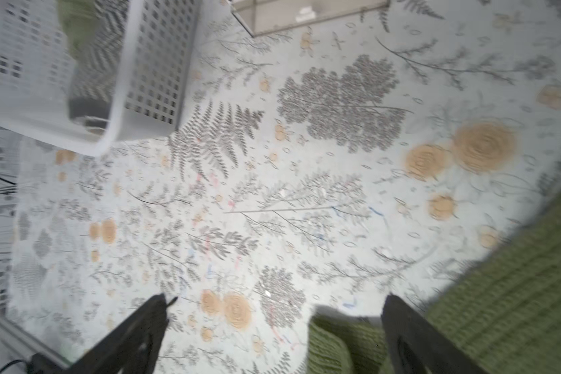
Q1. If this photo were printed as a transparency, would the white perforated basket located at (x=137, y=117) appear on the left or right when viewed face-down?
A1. right

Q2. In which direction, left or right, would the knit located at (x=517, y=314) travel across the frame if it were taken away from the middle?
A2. right

